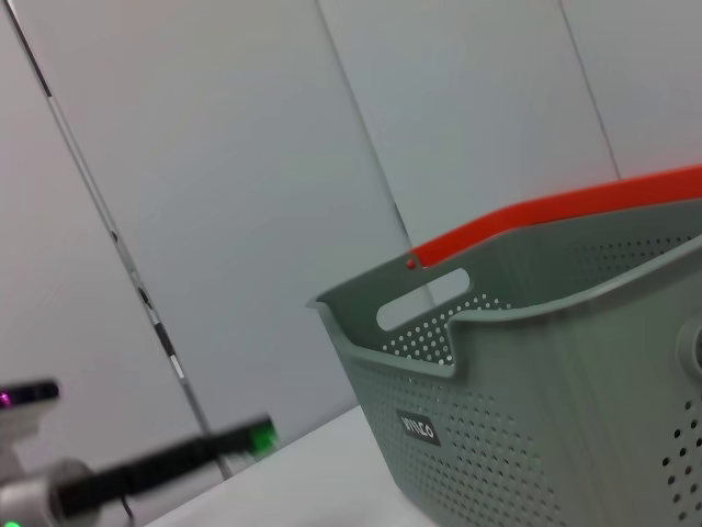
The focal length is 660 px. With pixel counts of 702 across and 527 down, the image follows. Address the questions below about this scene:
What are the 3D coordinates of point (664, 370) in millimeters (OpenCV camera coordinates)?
(145, 50, 317)

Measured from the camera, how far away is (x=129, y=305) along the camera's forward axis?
2.611ft

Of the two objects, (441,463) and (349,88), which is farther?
(349,88)

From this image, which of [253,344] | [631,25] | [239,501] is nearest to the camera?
[631,25]

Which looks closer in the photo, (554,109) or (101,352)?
(554,109)

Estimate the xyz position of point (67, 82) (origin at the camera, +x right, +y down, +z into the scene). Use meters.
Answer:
(-0.337, -0.212, 0.780)

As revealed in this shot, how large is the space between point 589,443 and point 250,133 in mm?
644

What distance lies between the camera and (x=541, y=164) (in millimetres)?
670

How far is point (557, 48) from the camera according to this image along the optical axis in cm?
60.3

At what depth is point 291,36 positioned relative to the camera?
0.880 m

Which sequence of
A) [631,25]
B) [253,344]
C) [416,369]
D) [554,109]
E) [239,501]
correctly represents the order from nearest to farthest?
[416,369] < [631,25] < [554,109] < [239,501] < [253,344]

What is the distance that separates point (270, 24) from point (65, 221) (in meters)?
0.358

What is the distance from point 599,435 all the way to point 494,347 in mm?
63

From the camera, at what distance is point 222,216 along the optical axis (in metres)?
0.839

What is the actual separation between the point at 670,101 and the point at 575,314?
0.309 meters

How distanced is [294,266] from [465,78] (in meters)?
0.323

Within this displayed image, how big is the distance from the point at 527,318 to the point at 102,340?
610mm

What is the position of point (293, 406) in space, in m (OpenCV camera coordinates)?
(-0.083, 0.183, 0.862)

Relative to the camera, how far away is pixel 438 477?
18.42 inches

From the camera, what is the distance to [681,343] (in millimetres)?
317

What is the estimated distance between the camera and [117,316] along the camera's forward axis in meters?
0.790

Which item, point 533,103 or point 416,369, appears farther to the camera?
point 533,103

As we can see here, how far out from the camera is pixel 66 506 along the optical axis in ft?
1.301
